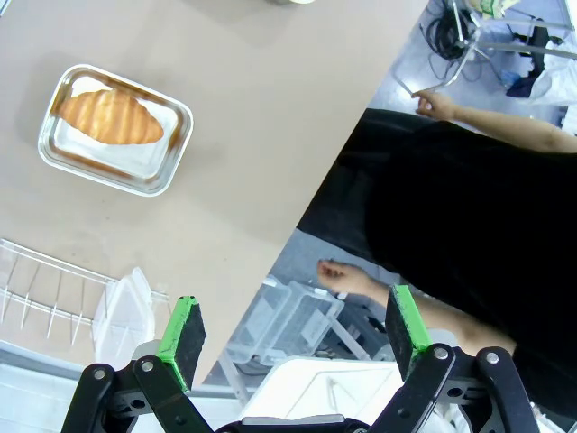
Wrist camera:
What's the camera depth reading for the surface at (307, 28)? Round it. 18 in
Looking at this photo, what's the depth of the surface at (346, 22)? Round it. 19 in
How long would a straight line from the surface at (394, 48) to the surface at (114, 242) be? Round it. 24 in
